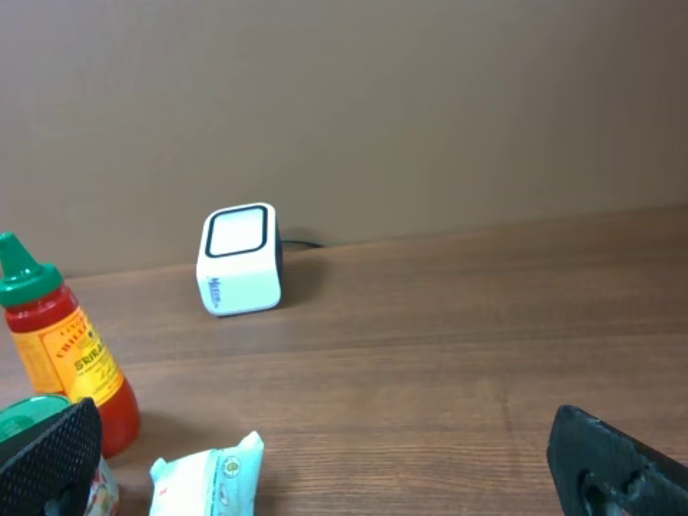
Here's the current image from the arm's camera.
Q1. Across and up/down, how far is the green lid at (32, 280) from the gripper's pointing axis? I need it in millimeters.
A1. 193 to the left, 69 down

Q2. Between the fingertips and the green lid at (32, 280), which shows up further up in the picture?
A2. the green lid at (32, 280)

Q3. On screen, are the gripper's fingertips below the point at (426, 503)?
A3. no

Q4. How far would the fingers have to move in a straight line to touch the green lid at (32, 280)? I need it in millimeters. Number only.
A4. 284

